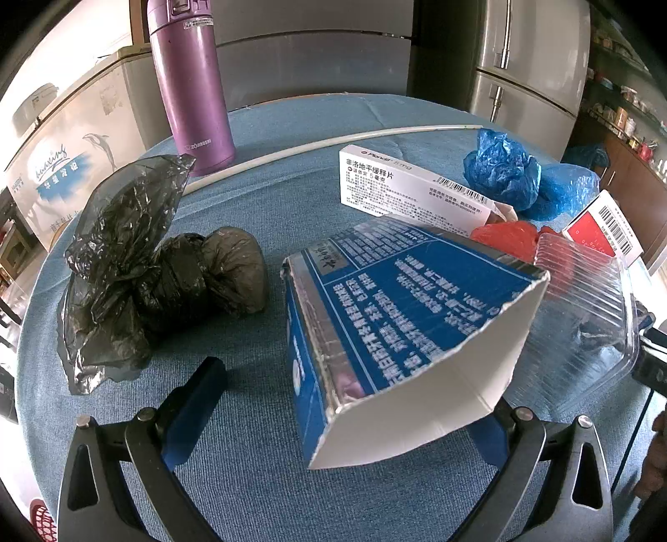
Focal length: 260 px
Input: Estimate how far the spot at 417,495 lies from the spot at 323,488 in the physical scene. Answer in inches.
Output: 1.6 in.
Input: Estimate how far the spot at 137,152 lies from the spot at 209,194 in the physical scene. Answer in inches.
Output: 29.3 in.
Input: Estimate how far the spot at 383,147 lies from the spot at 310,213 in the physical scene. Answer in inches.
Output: 5.6 in.
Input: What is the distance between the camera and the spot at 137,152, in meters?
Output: 0.573 m.
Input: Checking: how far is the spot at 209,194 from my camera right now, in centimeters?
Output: 19.7 cm.
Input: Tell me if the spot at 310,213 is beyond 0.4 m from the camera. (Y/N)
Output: N.
